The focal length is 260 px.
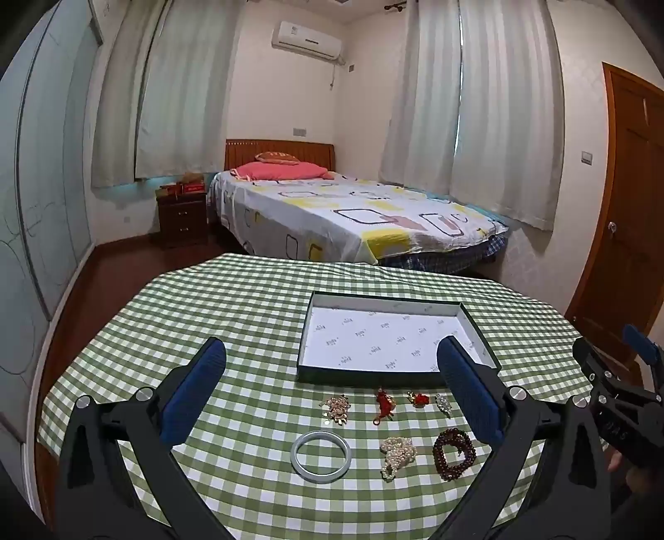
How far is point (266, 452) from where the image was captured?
0.231 meters

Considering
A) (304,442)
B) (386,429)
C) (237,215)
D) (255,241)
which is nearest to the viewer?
(304,442)

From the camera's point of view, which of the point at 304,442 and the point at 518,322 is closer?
the point at 304,442

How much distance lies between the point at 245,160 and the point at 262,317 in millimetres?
2332

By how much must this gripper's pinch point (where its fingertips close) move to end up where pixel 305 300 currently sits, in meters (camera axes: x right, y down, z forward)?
(-0.057, 0.034, 0.415)

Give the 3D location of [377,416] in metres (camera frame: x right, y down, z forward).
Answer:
(0.060, 0.195, 0.294)

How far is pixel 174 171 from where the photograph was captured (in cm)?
191.5

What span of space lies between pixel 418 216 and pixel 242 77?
2276 millimetres

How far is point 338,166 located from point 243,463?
122.23 inches

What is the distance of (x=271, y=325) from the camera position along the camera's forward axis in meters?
0.451

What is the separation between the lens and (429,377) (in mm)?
328

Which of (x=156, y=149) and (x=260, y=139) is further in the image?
(x=260, y=139)

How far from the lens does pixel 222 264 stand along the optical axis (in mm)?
674

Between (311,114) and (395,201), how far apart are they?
6.228ft

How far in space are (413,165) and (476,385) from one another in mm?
2262

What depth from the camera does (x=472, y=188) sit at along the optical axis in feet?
5.445

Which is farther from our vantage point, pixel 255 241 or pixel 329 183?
pixel 329 183

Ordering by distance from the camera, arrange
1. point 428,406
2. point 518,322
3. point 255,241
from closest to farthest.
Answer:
point 428,406, point 518,322, point 255,241

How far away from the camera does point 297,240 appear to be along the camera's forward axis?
105.1 cm

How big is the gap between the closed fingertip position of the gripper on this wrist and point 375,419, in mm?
233

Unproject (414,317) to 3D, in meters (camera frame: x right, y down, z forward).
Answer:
(0.173, 0.104, 0.511)

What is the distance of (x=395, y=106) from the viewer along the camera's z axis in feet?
6.443

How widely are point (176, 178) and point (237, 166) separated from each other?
639mm

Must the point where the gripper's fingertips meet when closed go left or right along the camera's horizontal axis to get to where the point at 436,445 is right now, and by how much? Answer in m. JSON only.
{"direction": "right", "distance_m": 0.130}

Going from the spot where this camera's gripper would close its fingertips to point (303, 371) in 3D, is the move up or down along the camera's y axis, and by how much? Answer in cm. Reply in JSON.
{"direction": "down", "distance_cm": 10.7}

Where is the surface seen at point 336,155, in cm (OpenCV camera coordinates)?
(5.5, -137.8, 294.4)

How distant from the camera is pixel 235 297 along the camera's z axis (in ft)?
1.722
